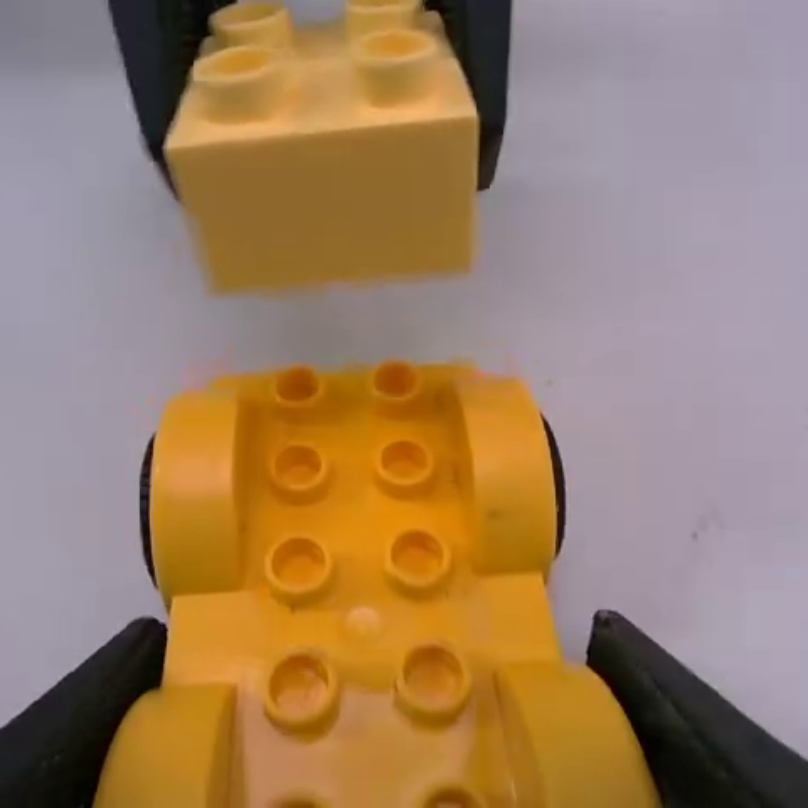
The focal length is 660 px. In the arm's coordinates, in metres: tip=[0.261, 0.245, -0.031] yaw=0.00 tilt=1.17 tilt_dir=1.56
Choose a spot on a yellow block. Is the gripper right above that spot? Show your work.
Yellow block: pixel (322, 142)
Spot straight below the gripper: (375, 653)
Gap right in the image ≈ -0.006 m
Gap up in the image ≈ 0.028 m
Image right, in the arm's axes = (cos(yaw), sin(yaw)) = (cos(0.00), sin(0.00)) = (1.000, 0.000)
Image up, in the arm's axes = (-sin(yaw), cos(yaw)) = (0.000, 1.000)
Move = gap right × image right + gap up × image up = -0.006 × (1.000, 0.000) + 0.028 × (0.000, 1.000) = (-0.006, 0.028) m
Target = tip + move = (0.261, 0.245) + (-0.006, 0.028) = (0.255, 0.273) m
Length of the move = √((-0.006)² + 0.028²) = 0.029 m
Lined up (within 0.02 m)? 0.029 ≥ 0.02, so no
